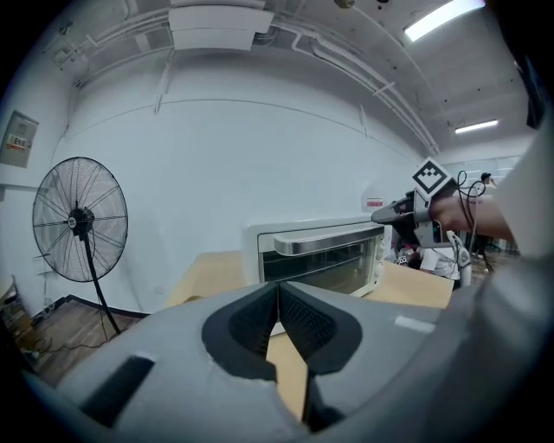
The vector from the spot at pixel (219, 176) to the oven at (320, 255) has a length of 99.2 cm.
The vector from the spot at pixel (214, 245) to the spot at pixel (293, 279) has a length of 90.1 cm.
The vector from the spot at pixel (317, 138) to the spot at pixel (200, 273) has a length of 157.6 cm.
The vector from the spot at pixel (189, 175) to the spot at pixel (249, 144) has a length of 57.1 cm.
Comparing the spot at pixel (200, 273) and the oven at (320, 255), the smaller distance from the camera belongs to the oven at (320, 255).
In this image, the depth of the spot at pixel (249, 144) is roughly 104.6 cm.
